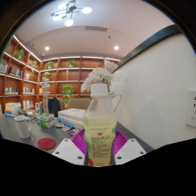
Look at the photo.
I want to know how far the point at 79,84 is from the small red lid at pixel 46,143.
Just about 229.2 cm.

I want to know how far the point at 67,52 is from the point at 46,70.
Just about 98.5 cm.

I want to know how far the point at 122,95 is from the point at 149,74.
Just about 25.2 cm.

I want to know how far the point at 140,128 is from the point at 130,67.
Just about 31.9 cm.

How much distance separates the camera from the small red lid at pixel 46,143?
Close to 20.7 cm.

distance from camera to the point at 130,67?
The point at 130,67 sits about 38.1 cm away.

